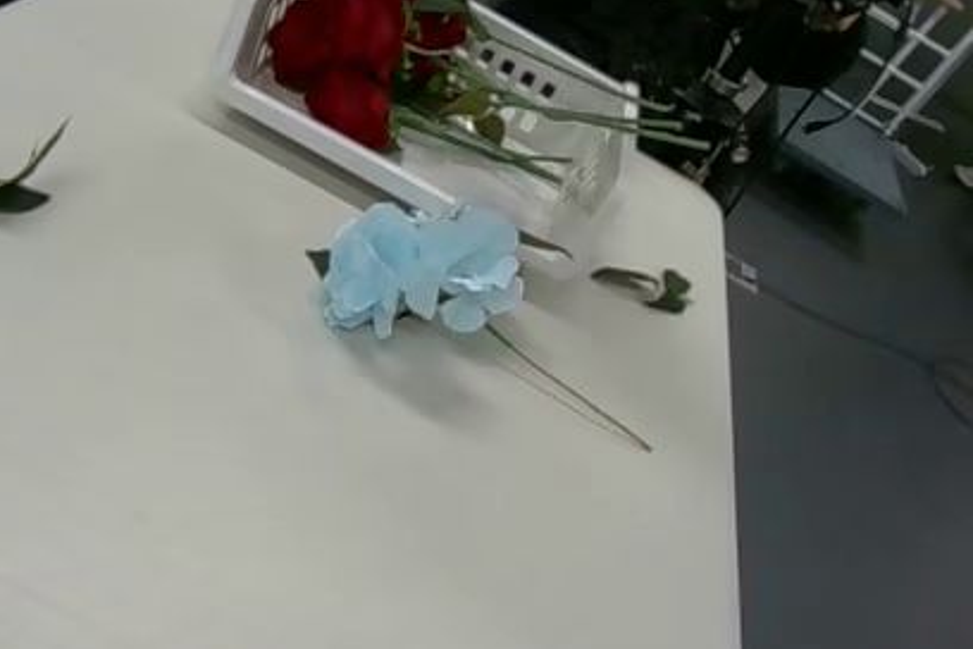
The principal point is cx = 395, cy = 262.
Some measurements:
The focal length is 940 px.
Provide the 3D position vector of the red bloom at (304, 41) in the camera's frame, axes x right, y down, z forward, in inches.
[-3.2, -7.9, 33.2]

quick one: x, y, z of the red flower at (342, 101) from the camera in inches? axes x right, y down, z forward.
[-1.8, -5.5, 32.1]

